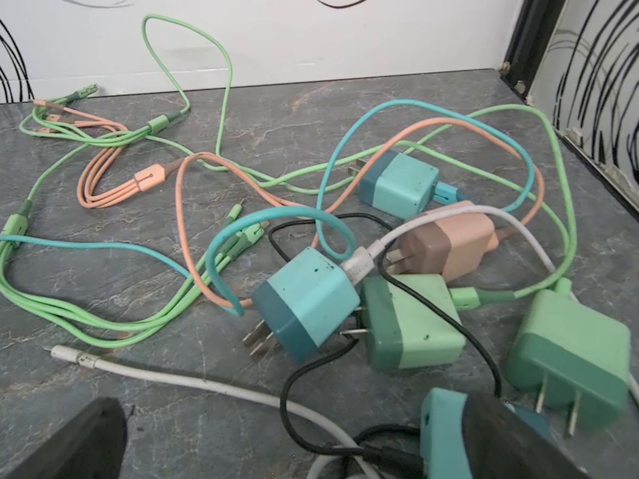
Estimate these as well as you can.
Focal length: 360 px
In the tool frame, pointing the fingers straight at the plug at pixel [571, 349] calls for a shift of 12.9cm to the right and 4.2cm down.
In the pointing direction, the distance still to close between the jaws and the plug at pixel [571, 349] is 5.6cm.
